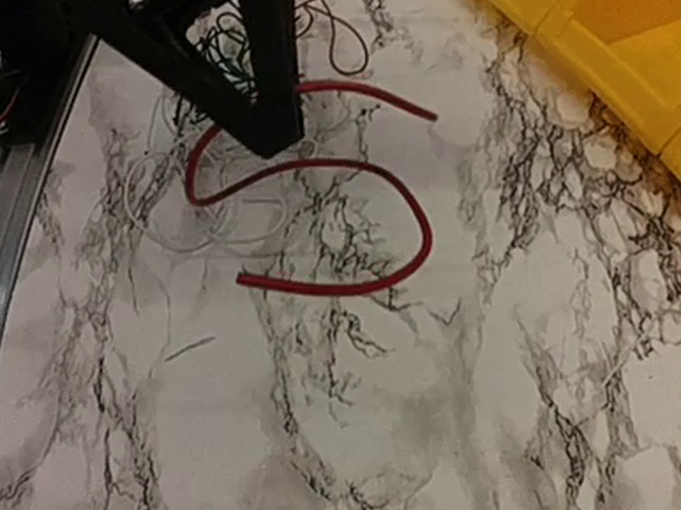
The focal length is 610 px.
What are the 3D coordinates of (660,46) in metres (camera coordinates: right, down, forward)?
(0.244, -0.163, 0.406)

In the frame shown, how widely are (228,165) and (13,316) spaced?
162 millimetres

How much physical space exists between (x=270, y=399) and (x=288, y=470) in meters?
0.037

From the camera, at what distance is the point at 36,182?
0.382 m

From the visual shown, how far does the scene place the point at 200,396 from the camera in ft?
0.967

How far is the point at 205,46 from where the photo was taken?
424mm

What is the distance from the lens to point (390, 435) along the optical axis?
278 mm

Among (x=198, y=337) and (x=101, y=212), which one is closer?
(x=198, y=337)

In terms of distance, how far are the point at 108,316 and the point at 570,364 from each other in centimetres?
24.8

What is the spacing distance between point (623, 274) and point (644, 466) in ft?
0.354

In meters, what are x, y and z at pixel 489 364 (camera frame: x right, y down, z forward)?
(0.074, 0.054, 0.292)

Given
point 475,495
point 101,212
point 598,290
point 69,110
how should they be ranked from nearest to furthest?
point 475,495
point 598,290
point 101,212
point 69,110

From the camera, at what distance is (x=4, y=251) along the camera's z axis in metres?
0.354

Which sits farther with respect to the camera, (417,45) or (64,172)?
(417,45)

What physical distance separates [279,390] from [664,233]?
9.30 inches

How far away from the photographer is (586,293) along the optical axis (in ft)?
1.009

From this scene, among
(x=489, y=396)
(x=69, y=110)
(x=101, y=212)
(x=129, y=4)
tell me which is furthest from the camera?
(x=69, y=110)

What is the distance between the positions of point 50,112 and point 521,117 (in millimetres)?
336

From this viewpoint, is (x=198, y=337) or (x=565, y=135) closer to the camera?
(x=198, y=337)

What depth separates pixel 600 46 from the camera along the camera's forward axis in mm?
344

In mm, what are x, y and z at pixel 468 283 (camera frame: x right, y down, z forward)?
(68, 15, 317)

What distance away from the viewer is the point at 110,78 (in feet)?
1.408

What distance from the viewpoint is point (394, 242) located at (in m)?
0.333
